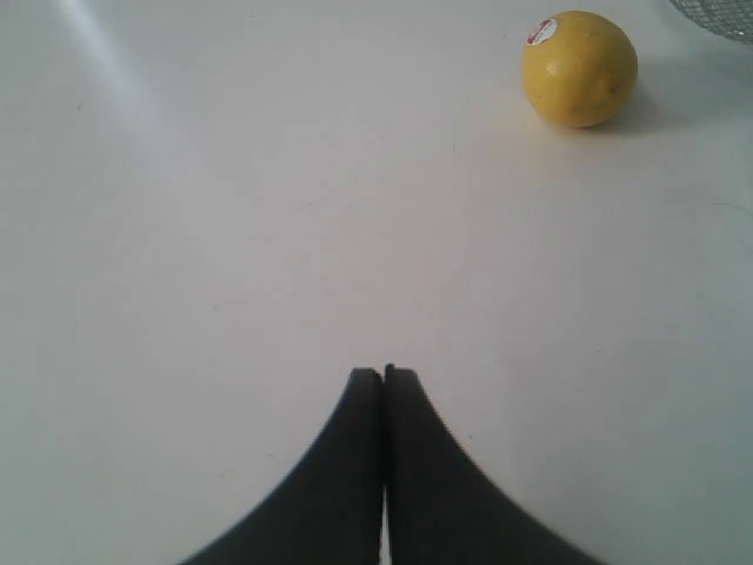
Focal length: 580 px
Would the lemon be on the right or left hand side of a person facing the camera head-on?
left

From the wrist camera's view, if the gripper slides left, is it moving away from or toward the lemon?
away from

